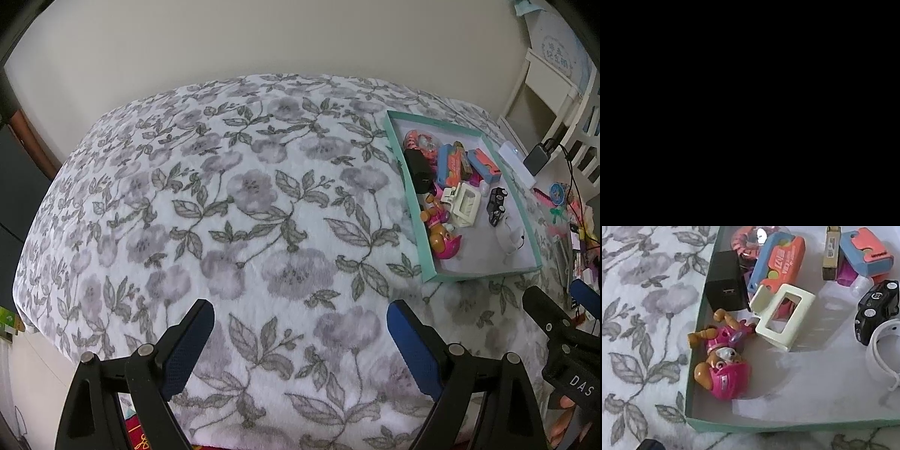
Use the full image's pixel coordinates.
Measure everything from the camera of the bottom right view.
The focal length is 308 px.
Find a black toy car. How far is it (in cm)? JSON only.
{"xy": [878, 310], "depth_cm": 26.0}
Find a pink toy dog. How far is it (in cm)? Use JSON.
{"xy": [724, 368], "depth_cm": 22.3}
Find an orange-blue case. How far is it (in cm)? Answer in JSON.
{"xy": [779, 262], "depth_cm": 28.0}
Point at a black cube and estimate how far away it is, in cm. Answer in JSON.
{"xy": [727, 288], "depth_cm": 27.8}
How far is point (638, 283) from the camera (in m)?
0.34
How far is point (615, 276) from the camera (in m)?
0.34
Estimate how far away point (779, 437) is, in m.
0.23
